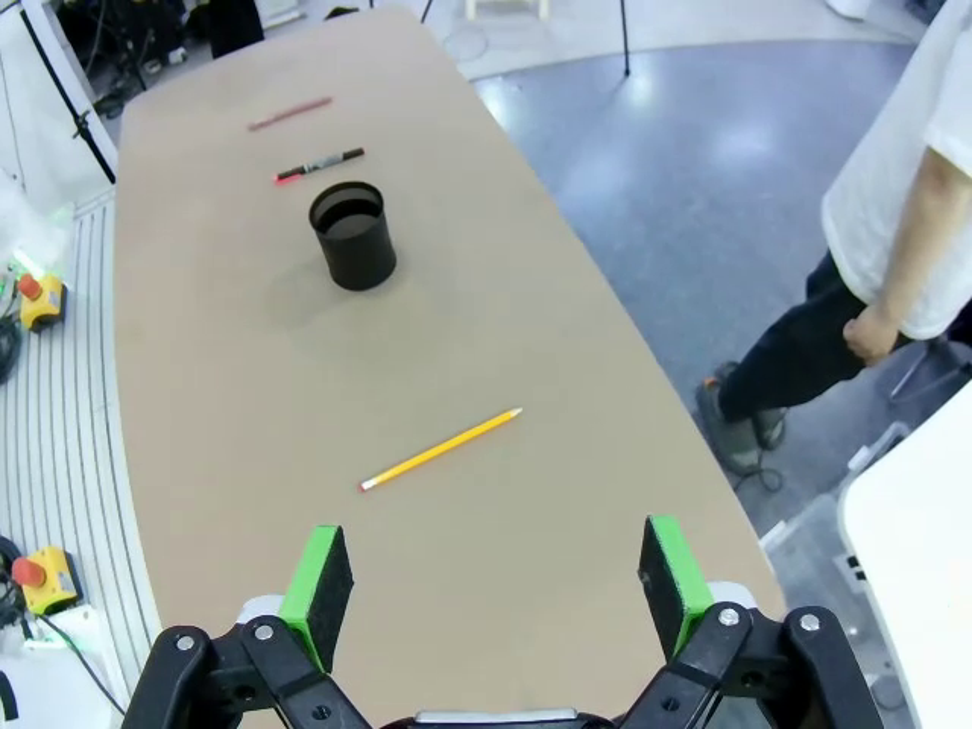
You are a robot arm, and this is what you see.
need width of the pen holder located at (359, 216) It measures about 2.9 inches.
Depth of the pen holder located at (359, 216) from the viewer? Roughly 23.6 inches from the viewpoint.
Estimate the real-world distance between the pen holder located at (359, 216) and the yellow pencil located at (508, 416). Estimated: 11.1 inches.
